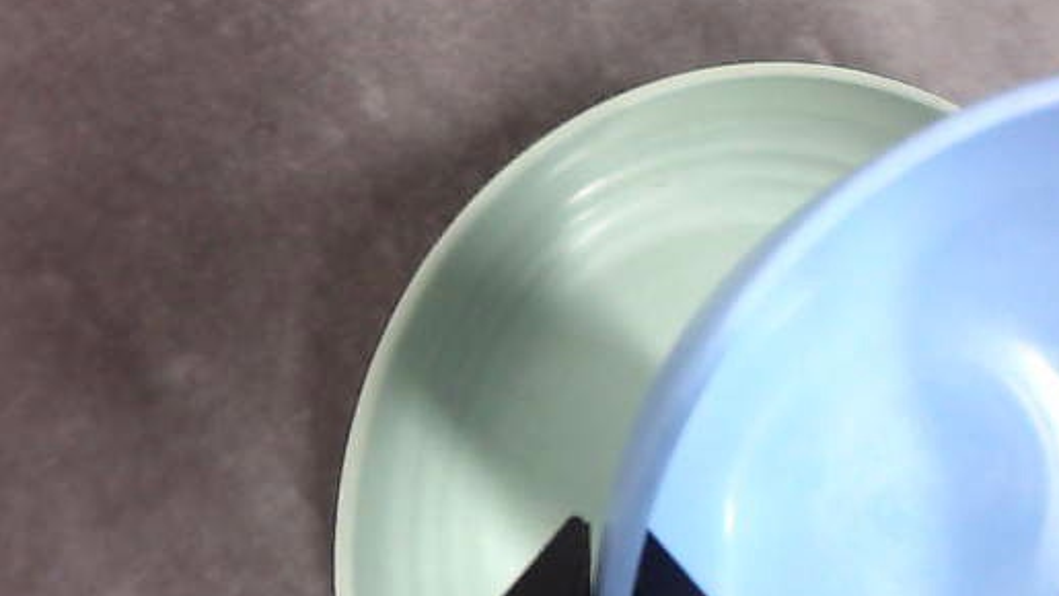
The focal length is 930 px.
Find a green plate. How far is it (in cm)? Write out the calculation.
Location: (533, 329)
Edge pixels: (335, 594), (788, 64)
Size in the image = √((788 - 335)² + (594 - 64)²) = 697 px
Physical size ≈ 14.1 cm
Distance from the camera = focal length × physical size / size in the image = 930 × 14.1 / 697 = 18.8 cm
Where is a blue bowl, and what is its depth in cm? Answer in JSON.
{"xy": [940, 451], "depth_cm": 15.8}
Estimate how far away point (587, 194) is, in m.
0.199
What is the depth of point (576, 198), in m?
0.198
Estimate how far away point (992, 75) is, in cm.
24.9
